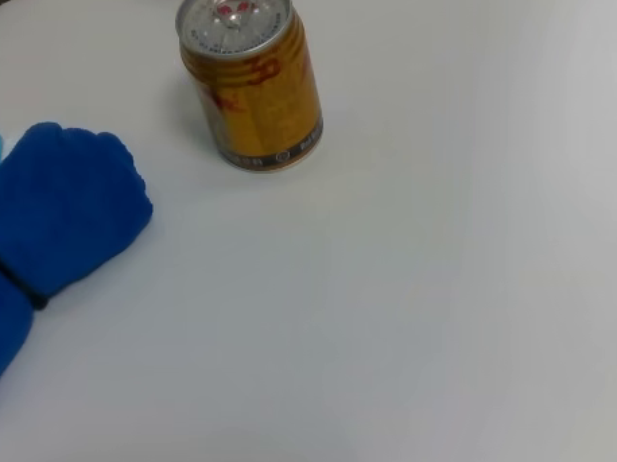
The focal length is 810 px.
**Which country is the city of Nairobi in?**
Nairobi is in Kenya.

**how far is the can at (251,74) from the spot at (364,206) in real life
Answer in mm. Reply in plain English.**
The distance is about 99 mm.

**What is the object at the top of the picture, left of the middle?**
A drink can

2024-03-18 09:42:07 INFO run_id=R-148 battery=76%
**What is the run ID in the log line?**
R-148

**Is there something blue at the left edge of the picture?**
Yes, there is.

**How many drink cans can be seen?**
There is one drink can.

